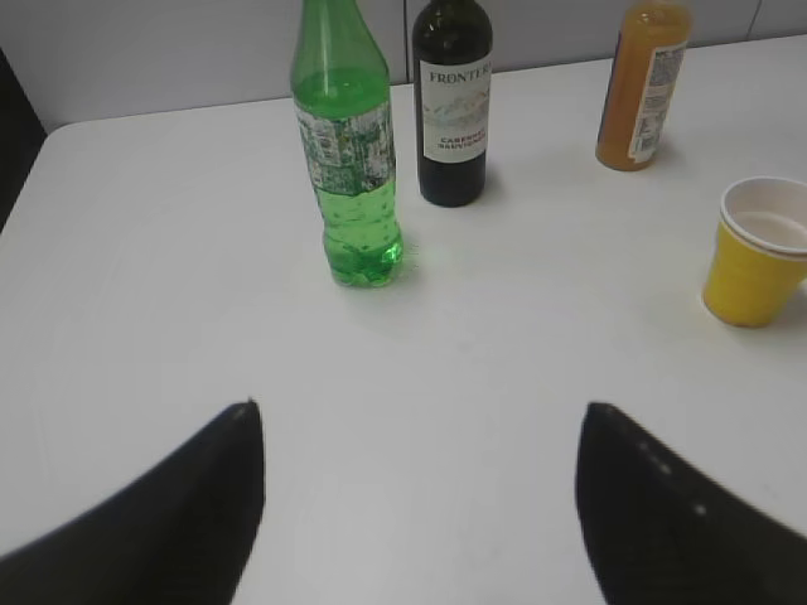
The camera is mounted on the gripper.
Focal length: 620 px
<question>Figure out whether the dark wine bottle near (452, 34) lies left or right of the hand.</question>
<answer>I'm going with right.</answer>
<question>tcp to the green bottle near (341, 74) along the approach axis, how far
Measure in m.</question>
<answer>Roughly 0.285 m ahead of the tips.</answer>
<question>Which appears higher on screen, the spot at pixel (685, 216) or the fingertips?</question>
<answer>In the picture, the spot at pixel (685, 216) appears higher than the fingertips.</answer>
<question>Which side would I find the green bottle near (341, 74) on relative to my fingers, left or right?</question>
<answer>Left, I think.</answer>
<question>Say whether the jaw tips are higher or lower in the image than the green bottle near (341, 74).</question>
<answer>The jaw tips are lower in the image.</answer>
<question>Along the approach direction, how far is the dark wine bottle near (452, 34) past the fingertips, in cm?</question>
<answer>Still 37.1 cm.</answer>
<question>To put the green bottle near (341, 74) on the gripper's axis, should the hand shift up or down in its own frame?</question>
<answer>Move up.</answer>
